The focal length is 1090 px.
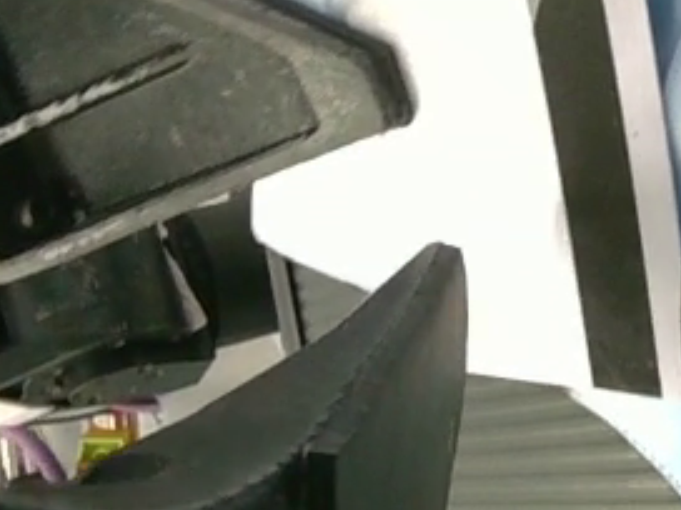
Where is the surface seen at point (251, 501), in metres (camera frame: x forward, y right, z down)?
(0.066, -0.005, 0.014)

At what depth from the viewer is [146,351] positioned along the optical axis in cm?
44.2

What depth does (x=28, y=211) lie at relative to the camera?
20.6 centimetres

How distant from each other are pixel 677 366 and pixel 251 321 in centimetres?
33.9

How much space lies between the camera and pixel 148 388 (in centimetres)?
46.1

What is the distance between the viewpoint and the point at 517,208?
16.3 centimetres

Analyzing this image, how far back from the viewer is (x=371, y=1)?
173 millimetres

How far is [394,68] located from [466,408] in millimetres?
80

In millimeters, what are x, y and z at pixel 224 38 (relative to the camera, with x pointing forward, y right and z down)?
(178, -18, -35)

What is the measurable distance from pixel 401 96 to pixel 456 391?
5.7 centimetres

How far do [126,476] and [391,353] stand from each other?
31mm

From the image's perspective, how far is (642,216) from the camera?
0.477ft

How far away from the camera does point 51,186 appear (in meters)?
0.208

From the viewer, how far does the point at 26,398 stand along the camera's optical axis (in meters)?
0.442

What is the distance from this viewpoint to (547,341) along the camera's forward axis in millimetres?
167

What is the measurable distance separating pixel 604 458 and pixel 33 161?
0.371 ft

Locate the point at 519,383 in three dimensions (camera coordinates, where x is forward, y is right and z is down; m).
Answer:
(0.204, 0.034, 0.024)

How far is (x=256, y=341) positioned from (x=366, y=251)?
0.306 meters
